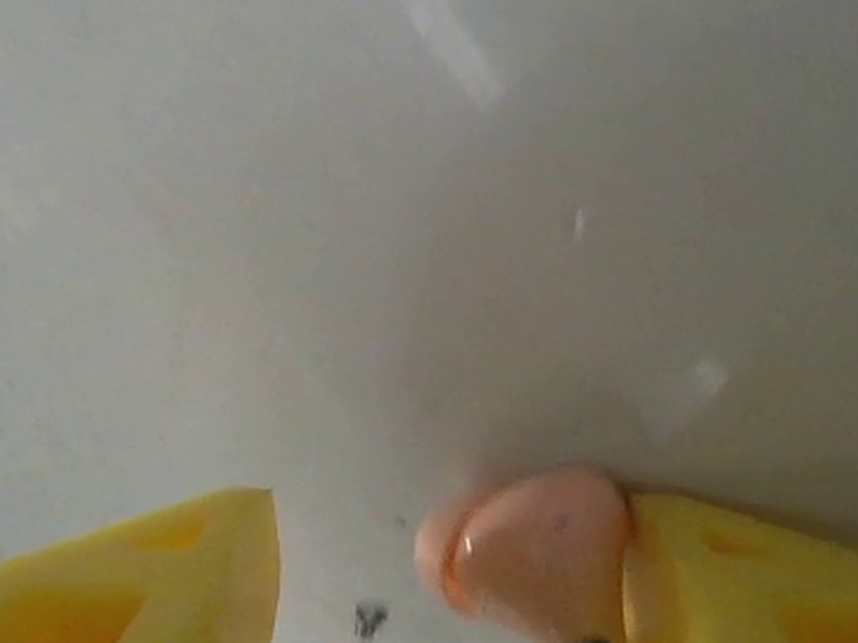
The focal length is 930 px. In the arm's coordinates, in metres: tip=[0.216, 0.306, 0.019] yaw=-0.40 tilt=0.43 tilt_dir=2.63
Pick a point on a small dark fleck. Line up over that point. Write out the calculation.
Small dark fleck: at (373, 615)
Going straight down, the gripper lands at: (452, 532)
Gap right in the picture ≈ -0.014 m
Gap up in the picture ≈ -0.026 m
Picture right, in the arm's axes = (cos(yaw), sin(yaw)) = (cos(-0.40), sin(-0.40)) = (0.921, -0.389)
Picture up, in the arm's axes = (-sin(yaw), cos(yaw)) = (0.389, 0.921)
Move = gap right × picture right + gap up × picture up = -0.014 × (0.921, -0.389) + (-0.026) × (0.389, 0.921) = (-0.023, -0.018) m
Target = tip + move = (0.216, 0.306) + (-0.023, -0.018) = (0.193, 0.288) m
Length of the move = √((-0.023)² + (-0.018)²) = 0.029 m
Lined up already (within 0.02 m)? 0.029 ≥ 0.02, so no
